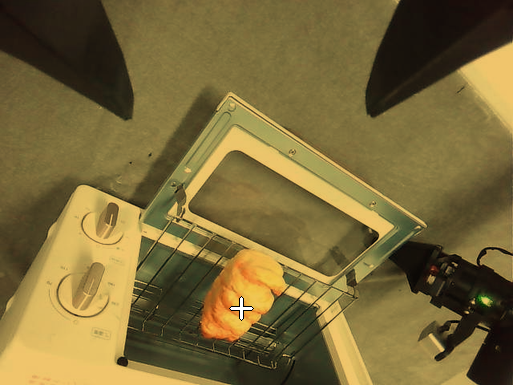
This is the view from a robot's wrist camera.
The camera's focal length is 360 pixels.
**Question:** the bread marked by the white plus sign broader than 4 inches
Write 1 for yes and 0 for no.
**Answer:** 0

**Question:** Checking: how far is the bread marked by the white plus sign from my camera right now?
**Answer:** roughly 14 inches

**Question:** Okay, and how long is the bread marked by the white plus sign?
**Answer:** roughly 4 inches

